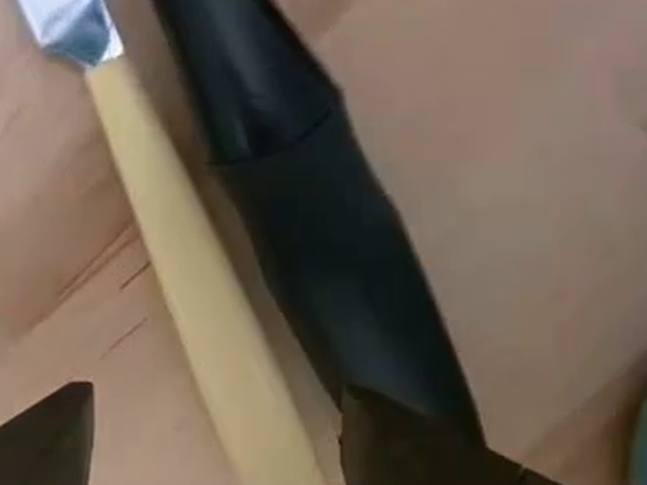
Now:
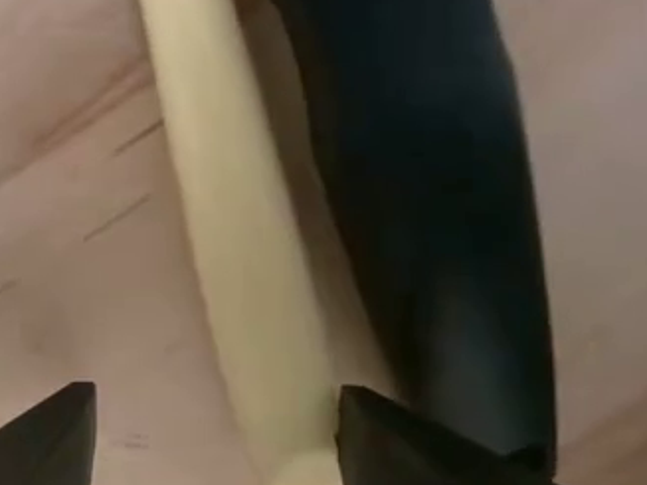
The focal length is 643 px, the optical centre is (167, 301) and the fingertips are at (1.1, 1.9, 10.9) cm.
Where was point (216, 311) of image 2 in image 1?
[205, 384]
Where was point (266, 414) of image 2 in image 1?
[257, 463]
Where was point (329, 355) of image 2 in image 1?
[297, 425]
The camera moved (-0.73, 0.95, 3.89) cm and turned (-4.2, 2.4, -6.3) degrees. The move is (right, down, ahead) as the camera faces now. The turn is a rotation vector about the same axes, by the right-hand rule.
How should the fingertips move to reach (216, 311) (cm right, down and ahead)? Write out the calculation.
In image 1: (205, 384)
Lens distortion: small
With the camera's turn undone = (205, 384) rotated by (4.2, -2.4, 6.3) degrees = (171, 339)
Shift in x = 171 - 216 = -45 px
Pixels from centre = 171 - 167 = 4 px
Depth = (focal length · move right - pixels from centre · move ahead) / shift = (643 · (-0.73) - 4 · 3.89) / (-45) = (-469.39 - 15.56) / (-45) = -484.95 / (-45) = 10.8 cm
Right of the camera = (x - centre x) · depth / focal length = (216 - 167) · 10.8 / 643 = 0.8 cm
Down from the camera = (y - centre y) · depth / focal length = (311 - 301) · 10.8 / 643 = 0.2 cm
Offset = (right, down, depth) - fingertips = (0.8, 0.2, 10.8) - (1.1, 1.9, 10.9) = (-0.3, -1.7, -0.1) cm
If I closed now, would that point be between the fingertips? maybe
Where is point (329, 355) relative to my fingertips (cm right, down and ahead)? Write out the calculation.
In image 1: (297, 425)
Lens distortion: small
With the camera's turn undone = (297, 425) rotated by (4.2, -2.4, 6.3) degrees = (256, 388)
Shift in x = 256 - 329 = -73 px
Pixels from centre = 256 - 167 = 89 px
Depth = (focal length · move right - pixels from centre · move ahead) / shift = (643 · (-0.73) - 89 · 3.89) / (-73) = (-469.39 - 346.21) / (-73) = -815.6 / (-73) = 11.2 cm
Right of the camera = (x - centre x) · depth / focal length = (329 - 167) · 11.2 / 643 = 2.8 cm
Down from the camera = (y - centre y) · depth / focal length = (355 - 301) · 11.2 / 643 = 0.9 cm
Offset = (right, down, depth) - fingertips = (2.8, 0.9, 11.2) - (1.1, 1.9, 10.9) = (1.7, -1.0, 0.3) cm
If I closed now, would that point be between the fingertips? maybe
